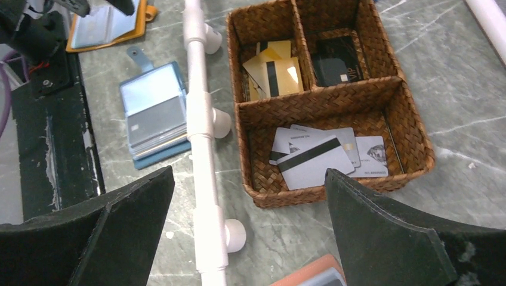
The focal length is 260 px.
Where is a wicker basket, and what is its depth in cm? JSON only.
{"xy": [369, 104], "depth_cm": 33.0}
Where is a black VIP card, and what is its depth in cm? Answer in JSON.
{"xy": [338, 70], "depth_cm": 37.7}
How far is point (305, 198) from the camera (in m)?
0.288
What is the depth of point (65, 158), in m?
0.401
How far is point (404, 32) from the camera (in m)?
0.390
